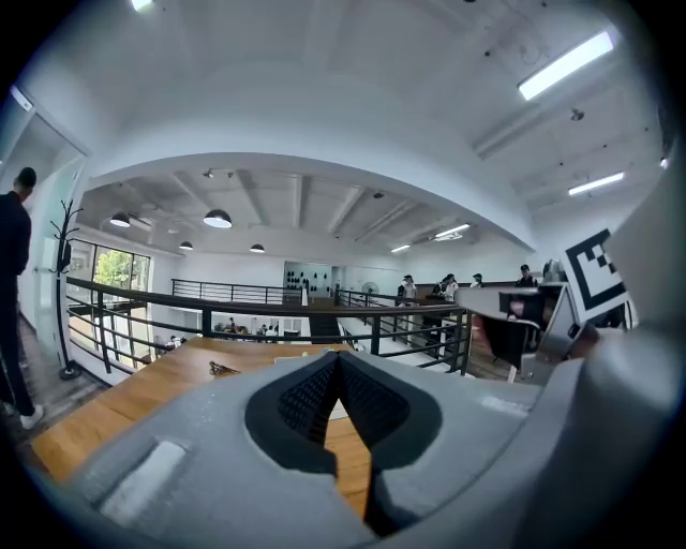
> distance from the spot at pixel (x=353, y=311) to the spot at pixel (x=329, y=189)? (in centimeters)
394.7 centimeters
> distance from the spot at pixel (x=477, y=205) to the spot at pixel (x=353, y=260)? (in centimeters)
638.3 centimeters
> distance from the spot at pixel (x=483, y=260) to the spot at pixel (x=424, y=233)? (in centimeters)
233.1 centimeters
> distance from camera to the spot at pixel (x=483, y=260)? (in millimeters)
4534 millimeters
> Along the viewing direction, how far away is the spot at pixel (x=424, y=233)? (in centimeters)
557.8 centimeters
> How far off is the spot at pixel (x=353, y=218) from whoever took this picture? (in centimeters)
571.7 centimeters
